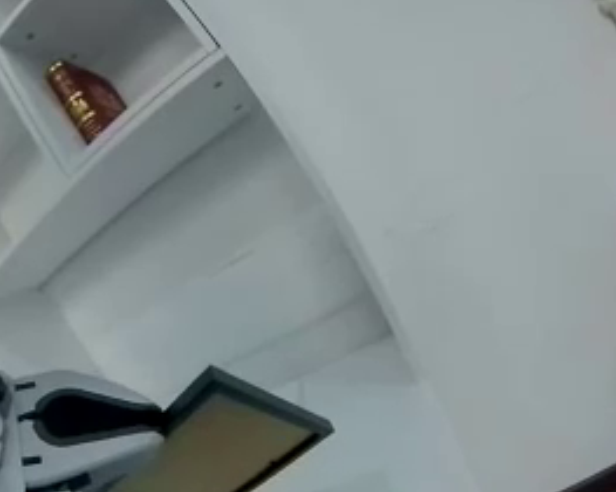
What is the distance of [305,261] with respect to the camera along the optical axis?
2.308 ft

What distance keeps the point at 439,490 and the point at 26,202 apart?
0.980 meters

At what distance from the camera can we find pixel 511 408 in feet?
2.348

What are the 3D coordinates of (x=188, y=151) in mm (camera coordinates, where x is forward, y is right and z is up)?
(663, -222, 189)

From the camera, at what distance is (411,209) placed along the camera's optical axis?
26.86 inches

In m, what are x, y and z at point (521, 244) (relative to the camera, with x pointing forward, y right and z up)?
(0.681, 0.418, 0.017)

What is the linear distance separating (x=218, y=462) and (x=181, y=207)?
0.554 m

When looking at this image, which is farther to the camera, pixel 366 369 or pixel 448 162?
pixel 448 162

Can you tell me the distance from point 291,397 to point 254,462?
0.348 m

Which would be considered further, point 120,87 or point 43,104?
point 120,87

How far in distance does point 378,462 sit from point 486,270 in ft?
1.536

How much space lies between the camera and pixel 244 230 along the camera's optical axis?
2.311 feet

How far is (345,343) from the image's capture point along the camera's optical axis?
0.705 metres

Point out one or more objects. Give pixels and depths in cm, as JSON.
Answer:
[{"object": "brown bottle", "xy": [83, 92], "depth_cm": 53.5}]

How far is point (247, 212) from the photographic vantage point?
2.304 ft

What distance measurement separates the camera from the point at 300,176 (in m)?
0.692

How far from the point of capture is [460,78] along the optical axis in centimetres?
65.5
